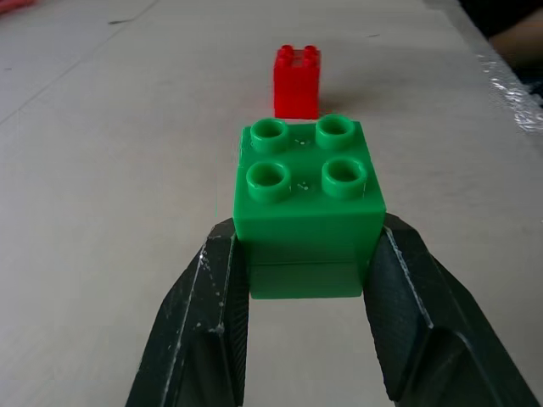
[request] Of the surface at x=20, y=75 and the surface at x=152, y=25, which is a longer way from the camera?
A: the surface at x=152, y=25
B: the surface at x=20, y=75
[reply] A
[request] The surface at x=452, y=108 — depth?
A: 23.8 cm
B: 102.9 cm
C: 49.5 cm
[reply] A
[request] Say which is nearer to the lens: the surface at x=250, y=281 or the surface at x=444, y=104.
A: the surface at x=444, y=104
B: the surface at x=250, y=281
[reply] B
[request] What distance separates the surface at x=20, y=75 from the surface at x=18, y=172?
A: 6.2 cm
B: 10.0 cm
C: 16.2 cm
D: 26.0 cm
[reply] C
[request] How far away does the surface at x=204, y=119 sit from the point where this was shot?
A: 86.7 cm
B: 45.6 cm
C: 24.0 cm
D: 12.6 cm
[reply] C
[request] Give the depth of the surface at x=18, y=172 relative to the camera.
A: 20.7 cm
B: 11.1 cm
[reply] A
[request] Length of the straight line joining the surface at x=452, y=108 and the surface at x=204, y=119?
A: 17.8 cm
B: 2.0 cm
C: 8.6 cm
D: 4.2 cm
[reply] A
